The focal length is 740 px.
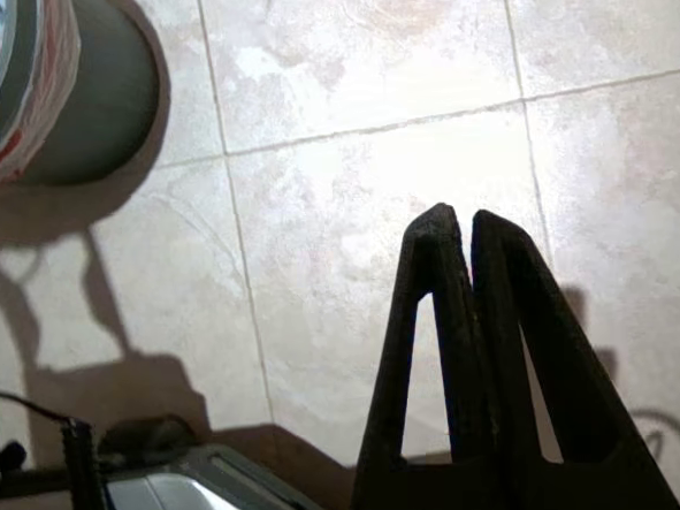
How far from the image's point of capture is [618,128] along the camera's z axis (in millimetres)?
694

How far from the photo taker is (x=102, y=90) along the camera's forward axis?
657mm

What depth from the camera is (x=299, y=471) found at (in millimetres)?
766

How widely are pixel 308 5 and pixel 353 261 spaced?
0.848ft

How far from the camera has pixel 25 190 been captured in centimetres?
81.8

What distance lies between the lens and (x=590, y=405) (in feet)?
0.286

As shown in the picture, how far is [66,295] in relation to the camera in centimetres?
81.2

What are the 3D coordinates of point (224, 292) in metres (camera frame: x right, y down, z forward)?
(-0.115, 0.039, 0.778)

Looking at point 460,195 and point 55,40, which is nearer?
point 55,40

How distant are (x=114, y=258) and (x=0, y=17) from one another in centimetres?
26.9

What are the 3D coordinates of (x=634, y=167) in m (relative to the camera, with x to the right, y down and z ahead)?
(0.284, -0.084, 0.693)

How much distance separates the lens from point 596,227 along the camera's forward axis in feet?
2.302

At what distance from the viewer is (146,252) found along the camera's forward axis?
793mm

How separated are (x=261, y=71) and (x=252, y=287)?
0.217 meters

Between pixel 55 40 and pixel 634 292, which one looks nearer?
pixel 55 40

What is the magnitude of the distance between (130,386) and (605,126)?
0.551 metres

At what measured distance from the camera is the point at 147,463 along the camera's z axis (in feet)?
1.797

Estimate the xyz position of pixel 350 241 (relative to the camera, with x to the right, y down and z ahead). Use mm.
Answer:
(13, -13, 750)

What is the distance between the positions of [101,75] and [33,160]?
0.092m

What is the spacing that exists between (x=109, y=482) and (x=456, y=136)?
0.434 meters
